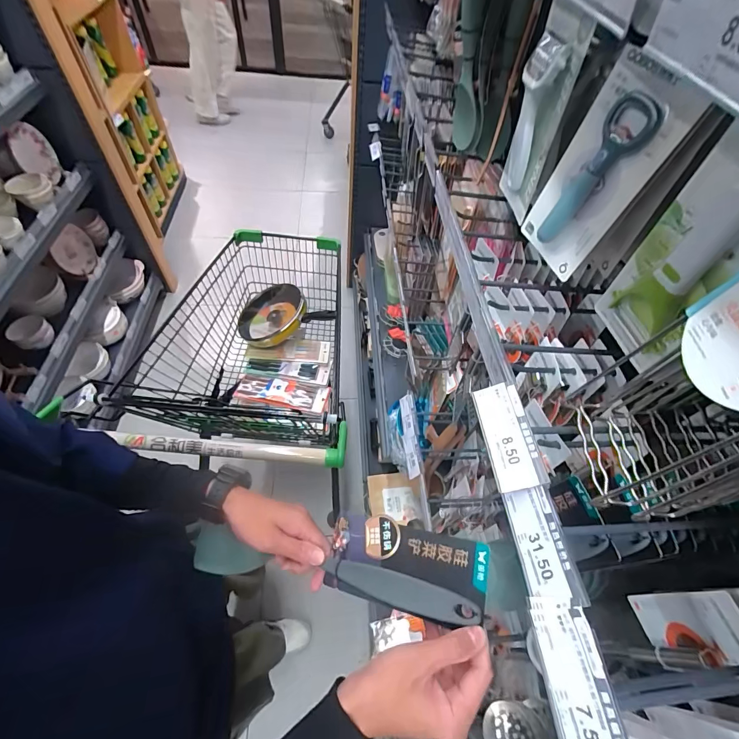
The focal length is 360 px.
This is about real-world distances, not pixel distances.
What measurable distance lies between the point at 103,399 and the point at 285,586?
0.98m

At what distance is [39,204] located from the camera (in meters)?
1.33

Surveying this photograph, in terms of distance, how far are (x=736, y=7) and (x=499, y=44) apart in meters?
0.51

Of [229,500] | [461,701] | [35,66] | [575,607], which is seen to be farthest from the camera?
[35,66]

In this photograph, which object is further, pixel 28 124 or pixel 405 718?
pixel 28 124

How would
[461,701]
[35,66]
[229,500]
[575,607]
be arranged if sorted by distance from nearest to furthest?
[575,607] → [461,701] → [229,500] → [35,66]

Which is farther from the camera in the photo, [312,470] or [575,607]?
[312,470]

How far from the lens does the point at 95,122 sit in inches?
63.98

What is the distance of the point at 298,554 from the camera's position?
39.3cm

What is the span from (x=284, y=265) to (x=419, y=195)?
1.911 feet

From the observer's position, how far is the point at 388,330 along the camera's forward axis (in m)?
1.50

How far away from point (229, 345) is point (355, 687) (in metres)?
1.20

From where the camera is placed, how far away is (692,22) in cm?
17.8

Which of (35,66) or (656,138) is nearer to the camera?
(656,138)

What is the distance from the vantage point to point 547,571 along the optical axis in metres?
0.28

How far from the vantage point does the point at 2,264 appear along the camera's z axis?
1.18 meters

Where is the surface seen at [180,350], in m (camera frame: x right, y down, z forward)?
(-0.527, -0.055, 1.009)

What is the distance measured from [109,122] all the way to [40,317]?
1.14 meters

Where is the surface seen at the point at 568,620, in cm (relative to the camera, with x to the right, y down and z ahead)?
(13.8, 17.4, 25.1)

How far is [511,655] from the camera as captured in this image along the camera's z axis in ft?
2.25

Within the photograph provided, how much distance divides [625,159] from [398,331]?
115.3 centimetres

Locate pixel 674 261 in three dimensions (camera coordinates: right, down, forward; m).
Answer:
(0.239, -0.085, 0.284)

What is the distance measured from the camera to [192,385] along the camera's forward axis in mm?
1092
